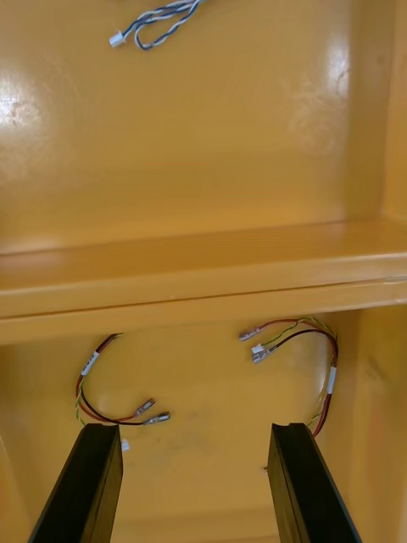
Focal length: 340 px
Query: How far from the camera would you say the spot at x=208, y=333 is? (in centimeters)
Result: 25.4 cm
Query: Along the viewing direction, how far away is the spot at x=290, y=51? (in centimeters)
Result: 19.8 cm
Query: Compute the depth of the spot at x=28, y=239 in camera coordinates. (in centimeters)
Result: 22.8 cm
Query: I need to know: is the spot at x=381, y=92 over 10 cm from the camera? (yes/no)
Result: yes
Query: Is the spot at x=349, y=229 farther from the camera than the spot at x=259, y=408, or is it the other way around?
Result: the spot at x=259, y=408
